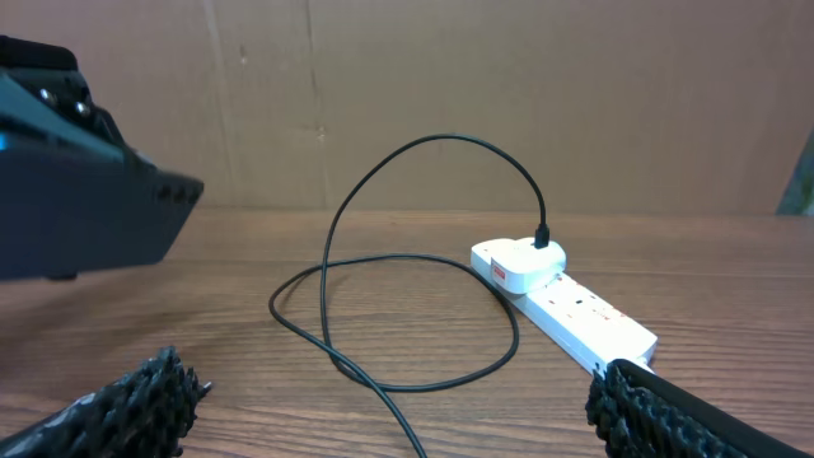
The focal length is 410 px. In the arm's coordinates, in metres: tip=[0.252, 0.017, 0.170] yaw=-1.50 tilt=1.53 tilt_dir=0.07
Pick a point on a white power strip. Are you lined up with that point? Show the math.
White power strip: at (598, 335)
Spot straight below the gripper: below the picture
Gap right in the picture ~ 0.153 m
Gap up in the picture ~ 0.192 m
Picture right, in the arm's axes = (cos(yaw), sin(yaw)) = (cos(-1.50), sin(-1.50)) = (0.071, -0.997)
Picture up, in the arm's axes = (-sin(yaw), cos(yaw)) = (0.997, 0.071)
Move = gap right * picture right + gap up * picture up = 0.153 * (0.071, -0.997) + 0.192 * (0.997, 0.071) = (0.202, -0.139) m
New position = tip + move = (0.252, 0.017) + (0.202, -0.139) = (0.454, -0.122) m
Distance to move = sqrt(0.202**2 + (-0.139)**2) = 0.245 m
Lined up (within 0.02 m)? 0.245 >= 0.02, so no
